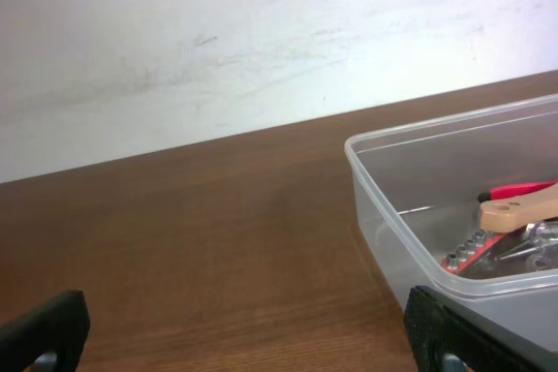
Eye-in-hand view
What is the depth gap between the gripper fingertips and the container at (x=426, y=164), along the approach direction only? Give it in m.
Approximately 0.238 meters.
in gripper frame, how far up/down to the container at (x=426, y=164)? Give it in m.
Down: 0.054 meters.
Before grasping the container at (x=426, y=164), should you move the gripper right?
Yes.
